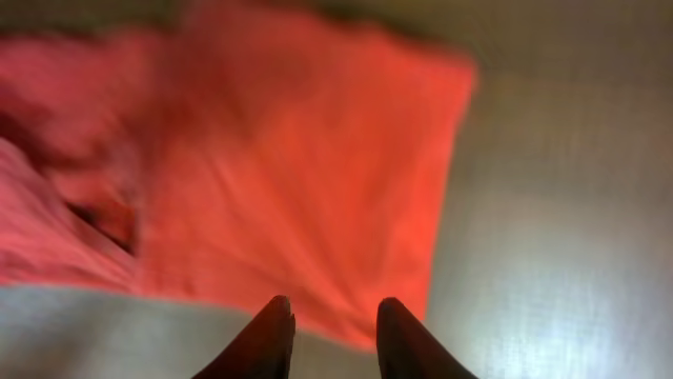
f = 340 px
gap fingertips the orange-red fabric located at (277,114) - 5 inches
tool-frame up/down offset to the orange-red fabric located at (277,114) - up: 1 inch
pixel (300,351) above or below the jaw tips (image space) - below
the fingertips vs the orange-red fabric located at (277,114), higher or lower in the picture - lower
